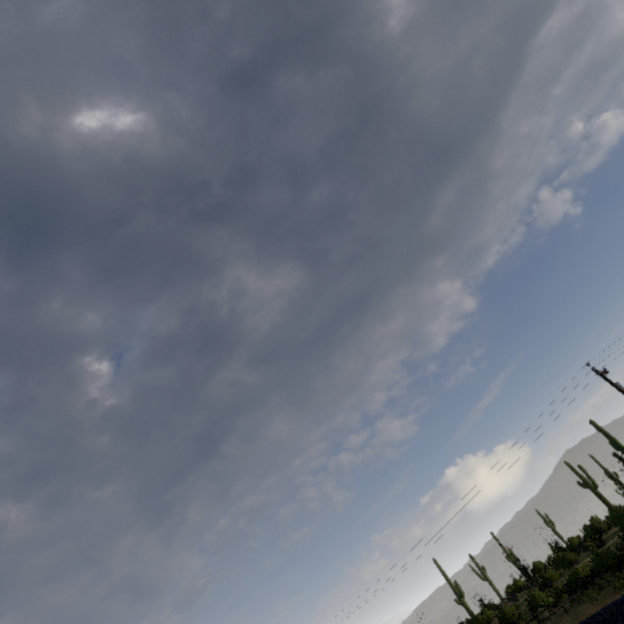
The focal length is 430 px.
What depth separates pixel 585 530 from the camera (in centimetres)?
5949

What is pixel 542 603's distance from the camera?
3303 centimetres

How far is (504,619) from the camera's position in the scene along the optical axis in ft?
125

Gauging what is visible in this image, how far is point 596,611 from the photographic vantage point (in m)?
23.0

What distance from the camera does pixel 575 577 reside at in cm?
2822

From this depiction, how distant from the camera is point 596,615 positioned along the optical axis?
22.0 meters

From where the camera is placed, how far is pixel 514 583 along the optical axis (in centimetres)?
6340
